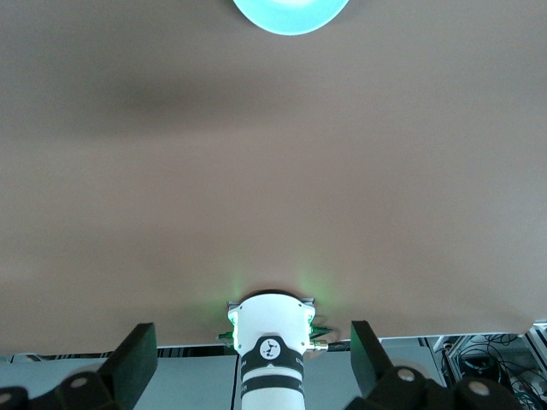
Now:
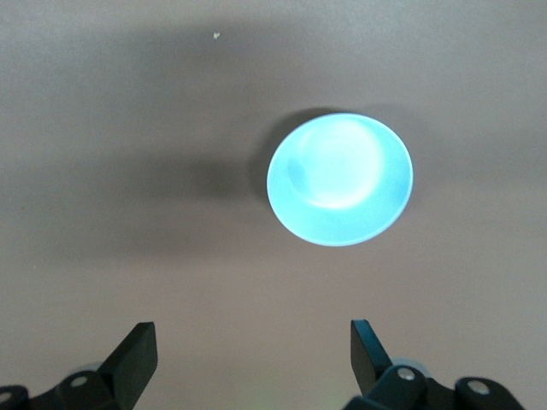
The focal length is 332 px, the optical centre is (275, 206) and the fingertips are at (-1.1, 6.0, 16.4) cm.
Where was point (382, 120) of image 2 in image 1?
out of view
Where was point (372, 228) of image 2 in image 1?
[322, 19]
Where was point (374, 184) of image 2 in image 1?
out of view
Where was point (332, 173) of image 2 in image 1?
out of view
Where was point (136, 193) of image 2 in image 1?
out of view
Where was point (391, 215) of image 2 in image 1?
[338, 8]
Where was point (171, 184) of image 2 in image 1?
out of view
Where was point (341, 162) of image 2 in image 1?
out of view
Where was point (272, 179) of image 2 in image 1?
out of view
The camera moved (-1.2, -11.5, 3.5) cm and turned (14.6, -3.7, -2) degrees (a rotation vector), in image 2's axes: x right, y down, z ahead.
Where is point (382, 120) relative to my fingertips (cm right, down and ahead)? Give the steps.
Same point in image 1: out of view, so can't triangulate
Estimated depth ≈ 28.7 cm
Right of the camera = (x − centre x) × depth / focal length = (382 − 275) × 28.7 / 332 = 9.2 cm
Down from the camera = (y − centre y) × depth / focal length = (120 − 206) × 28.7 / 332 = -7.4 cm
Offset = (right, down, depth) − fingertips = (9.2, -7.4, 28.7) − (-1.1, 6.0, 16.4) = (10.3, -13.4, 12.3) cm
If I closed now, would that point be between the fingertips? no
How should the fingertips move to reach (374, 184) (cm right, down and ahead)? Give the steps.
Same point in image 1: out of view, so can't triangulate
Estimated depth ≈ 30.7 cm
Right of the camera = (x − centre x) × depth / focal length = (374 − 275) × 30.7 / 332 = 9.2 cm
Down from the camera = (y − centre y) × depth / focal length = (184 − 206) × 30.7 / 332 = -2.0 cm
Offset = (right, down, depth) − fingertips = (9.2, -2.0, 30.7) − (-1.1, 6.0, 16.4) = (10.3, -8.0, 14.3) cm
If I closed now, would that point be between the fingertips? no
